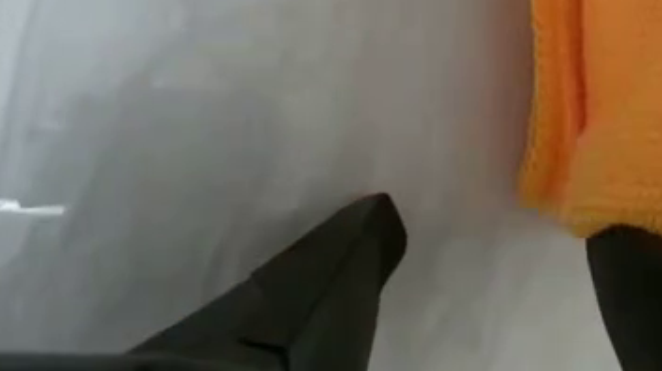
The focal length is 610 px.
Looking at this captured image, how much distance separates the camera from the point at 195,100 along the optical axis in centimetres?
9.9

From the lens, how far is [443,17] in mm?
109

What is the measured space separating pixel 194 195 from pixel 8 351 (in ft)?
0.11

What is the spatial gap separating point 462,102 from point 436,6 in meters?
0.02

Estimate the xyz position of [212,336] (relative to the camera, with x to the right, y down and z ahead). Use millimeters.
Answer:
(-11, 15, 65)

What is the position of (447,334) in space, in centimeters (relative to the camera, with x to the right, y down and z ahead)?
(2.1, 2.7, 11.1)

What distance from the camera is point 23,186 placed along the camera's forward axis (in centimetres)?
9.4

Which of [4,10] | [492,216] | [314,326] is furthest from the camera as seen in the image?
[492,216]

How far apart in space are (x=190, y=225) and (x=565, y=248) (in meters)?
0.07

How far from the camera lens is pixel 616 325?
90 mm

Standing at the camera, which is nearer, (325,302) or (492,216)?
(325,302)

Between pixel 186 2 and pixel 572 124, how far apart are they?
7.0cm

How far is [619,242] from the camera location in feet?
0.28

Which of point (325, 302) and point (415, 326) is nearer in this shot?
point (325, 302)

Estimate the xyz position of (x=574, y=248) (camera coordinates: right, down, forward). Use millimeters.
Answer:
(49, 13, 118)

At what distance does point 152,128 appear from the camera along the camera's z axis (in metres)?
0.10

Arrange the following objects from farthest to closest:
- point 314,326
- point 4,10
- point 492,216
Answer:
point 492,216 > point 4,10 > point 314,326

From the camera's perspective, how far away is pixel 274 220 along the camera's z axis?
4.05 inches

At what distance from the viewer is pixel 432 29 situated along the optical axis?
108 millimetres

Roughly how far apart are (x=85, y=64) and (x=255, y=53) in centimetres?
2.5

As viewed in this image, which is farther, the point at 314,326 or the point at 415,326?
the point at 415,326

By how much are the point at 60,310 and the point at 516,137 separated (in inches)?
3.17

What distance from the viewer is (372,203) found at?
102 millimetres
